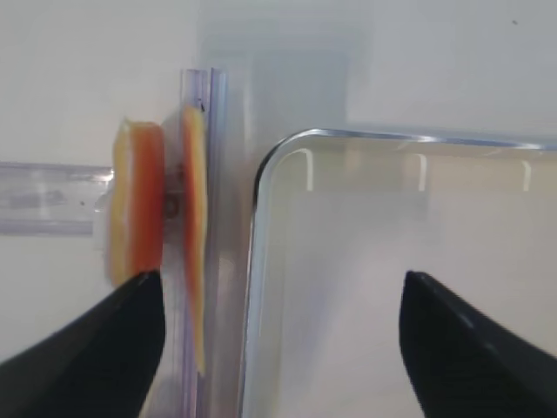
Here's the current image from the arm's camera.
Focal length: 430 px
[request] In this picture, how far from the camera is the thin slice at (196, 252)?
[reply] 13.9 centimeters
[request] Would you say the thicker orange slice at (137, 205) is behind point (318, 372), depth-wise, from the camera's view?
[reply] No
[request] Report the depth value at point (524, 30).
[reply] 22.7 centimeters
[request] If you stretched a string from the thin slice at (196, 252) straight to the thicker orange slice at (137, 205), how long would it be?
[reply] 2.4 centimeters
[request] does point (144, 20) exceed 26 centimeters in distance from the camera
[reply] No
